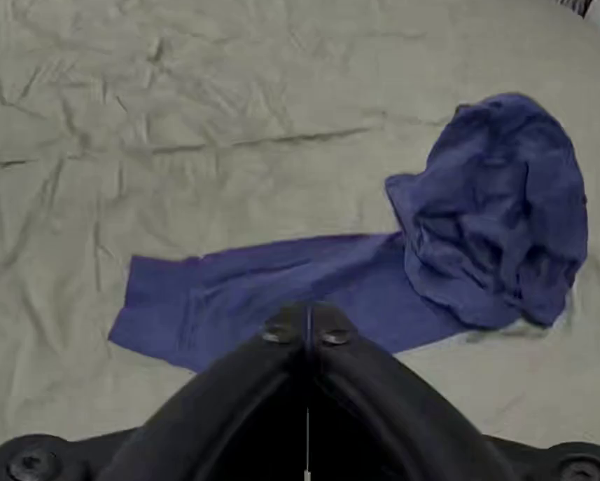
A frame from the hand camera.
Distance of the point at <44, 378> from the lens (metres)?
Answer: 0.255 m.
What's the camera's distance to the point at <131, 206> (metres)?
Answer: Depth: 0.347 m.
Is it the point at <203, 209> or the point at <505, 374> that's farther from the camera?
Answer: I'd go with the point at <203, 209>.
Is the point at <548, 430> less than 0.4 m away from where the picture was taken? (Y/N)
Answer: Y
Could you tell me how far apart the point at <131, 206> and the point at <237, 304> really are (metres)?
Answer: ~0.135 m
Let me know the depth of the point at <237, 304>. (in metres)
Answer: About 0.312 m.
